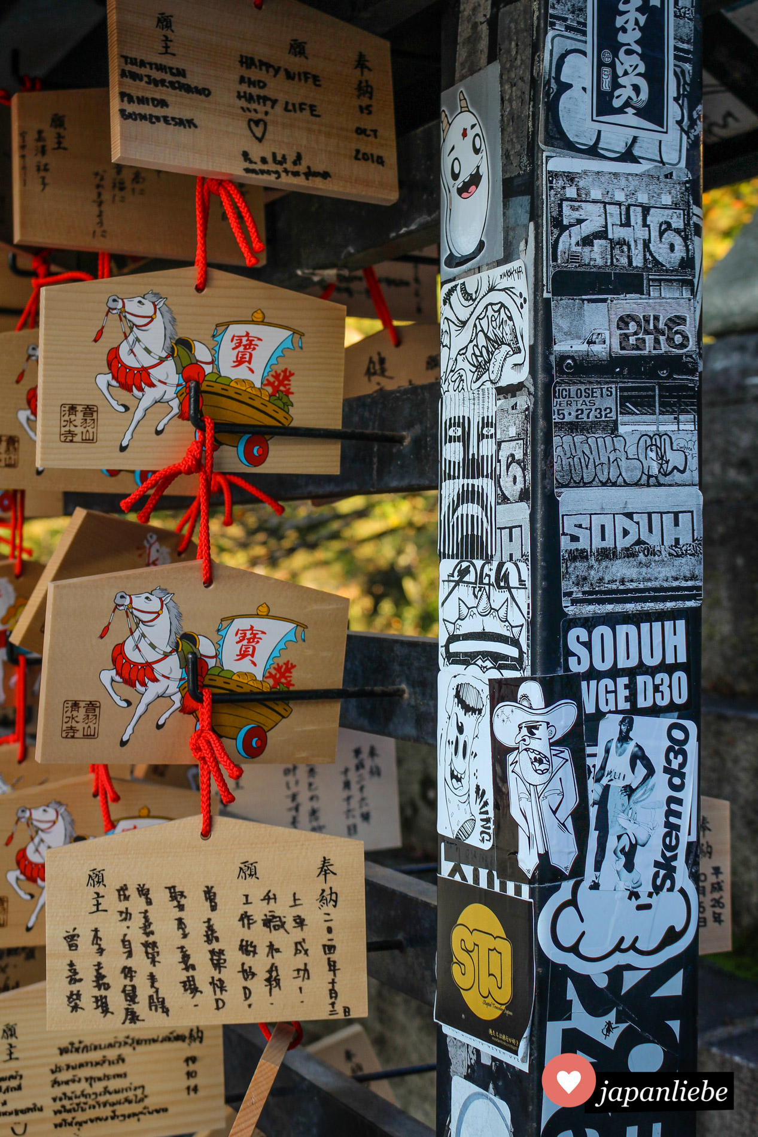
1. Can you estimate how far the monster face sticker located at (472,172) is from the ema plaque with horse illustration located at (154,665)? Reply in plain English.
Roughly 10.8 in.
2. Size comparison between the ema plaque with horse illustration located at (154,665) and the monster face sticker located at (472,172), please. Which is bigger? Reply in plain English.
my pick is the ema plaque with horse illustration
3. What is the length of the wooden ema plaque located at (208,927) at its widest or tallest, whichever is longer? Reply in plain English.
Approximately 5.8 in.
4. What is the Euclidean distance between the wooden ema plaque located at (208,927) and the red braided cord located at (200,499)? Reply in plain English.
roughly 7.9 in
